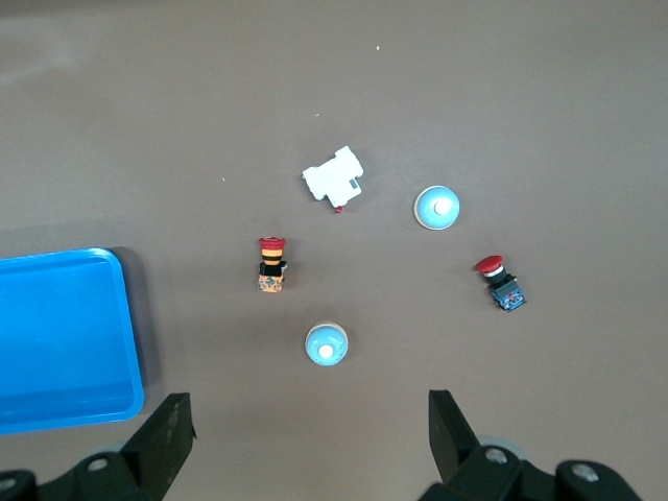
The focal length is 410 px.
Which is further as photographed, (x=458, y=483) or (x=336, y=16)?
(x=336, y=16)

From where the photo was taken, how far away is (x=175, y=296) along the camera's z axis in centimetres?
61.5

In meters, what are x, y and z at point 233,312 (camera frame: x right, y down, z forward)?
(-0.157, 0.092, 0.616)

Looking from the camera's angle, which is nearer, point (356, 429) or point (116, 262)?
point (116, 262)

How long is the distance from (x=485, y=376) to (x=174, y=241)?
51.6 centimetres

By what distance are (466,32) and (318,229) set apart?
0.351 m

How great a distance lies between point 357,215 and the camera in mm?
600

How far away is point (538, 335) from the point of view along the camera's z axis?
2.000 feet

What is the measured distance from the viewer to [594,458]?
625 mm

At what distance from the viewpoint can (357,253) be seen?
0.605 metres

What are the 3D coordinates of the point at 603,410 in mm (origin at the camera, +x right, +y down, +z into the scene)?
(413, 245, 618)

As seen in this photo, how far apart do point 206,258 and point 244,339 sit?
5.41 inches

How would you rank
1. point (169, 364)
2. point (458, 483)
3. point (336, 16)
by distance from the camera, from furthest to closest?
1. point (169, 364)
2. point (336, 16)
3. point (458, 483)

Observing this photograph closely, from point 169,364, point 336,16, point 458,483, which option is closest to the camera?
point 458,483

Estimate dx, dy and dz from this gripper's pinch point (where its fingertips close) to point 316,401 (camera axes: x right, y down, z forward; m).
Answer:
(-0.020, 0.172, 0.463)

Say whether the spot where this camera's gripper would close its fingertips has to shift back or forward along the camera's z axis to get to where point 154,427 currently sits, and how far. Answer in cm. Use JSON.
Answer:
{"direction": "back", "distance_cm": 4.2}

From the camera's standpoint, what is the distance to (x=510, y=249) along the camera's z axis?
599 millimetres

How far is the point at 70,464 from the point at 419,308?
2.008ft

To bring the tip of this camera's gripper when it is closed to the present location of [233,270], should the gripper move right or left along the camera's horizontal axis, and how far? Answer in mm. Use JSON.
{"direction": "left", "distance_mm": 145}

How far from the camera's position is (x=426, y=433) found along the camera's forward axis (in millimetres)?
628

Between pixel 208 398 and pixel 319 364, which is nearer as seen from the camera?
pixel 319 364

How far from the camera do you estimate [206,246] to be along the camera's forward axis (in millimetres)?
607

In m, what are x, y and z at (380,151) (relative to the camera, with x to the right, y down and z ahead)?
(0.064, -0.147, 0.591)

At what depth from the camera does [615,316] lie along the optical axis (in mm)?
604

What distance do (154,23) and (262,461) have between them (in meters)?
0.683

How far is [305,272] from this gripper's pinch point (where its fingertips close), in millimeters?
447

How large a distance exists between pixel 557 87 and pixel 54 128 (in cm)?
74.0
